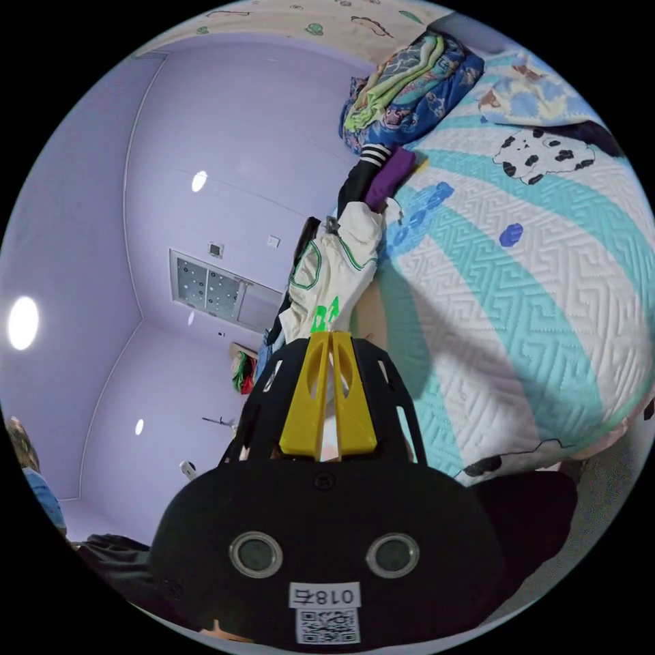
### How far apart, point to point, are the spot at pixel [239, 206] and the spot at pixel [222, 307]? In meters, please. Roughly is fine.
about 1.3 metres

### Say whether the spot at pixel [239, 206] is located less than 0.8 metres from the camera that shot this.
nope

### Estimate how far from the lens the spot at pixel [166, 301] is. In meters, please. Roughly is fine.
about 2.1 metres

